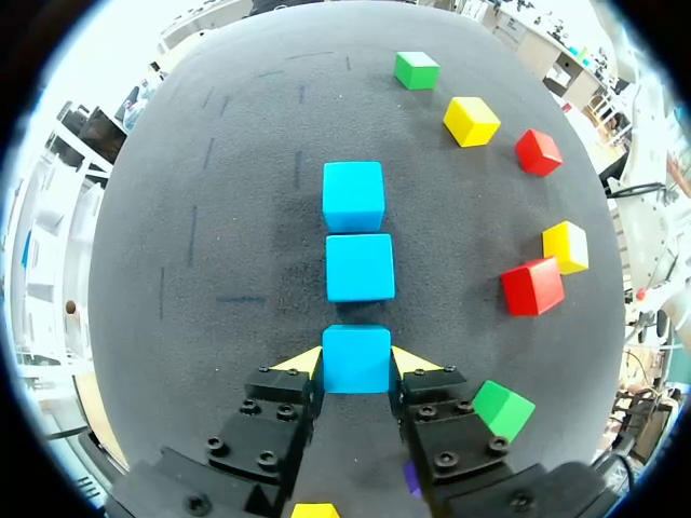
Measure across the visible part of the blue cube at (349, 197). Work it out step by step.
Real size ≈ 3.0 cm
Opposite edges: (323, 197), (383, 197)
Apparent size = 383 - 323 = 60 px
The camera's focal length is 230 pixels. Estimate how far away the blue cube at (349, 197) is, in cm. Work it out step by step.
Distance from the camera = focal length × real size / apparent size = 230 × 3.0 / 60 = 11.5 cm
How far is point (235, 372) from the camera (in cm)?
11.9
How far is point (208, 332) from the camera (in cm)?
12.3
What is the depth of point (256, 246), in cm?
13.4
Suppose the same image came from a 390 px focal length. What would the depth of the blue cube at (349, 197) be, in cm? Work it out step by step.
Distance from the camera = focal length × real size / apparent size = 390 × 3.0 / 60 = 19.5 cm
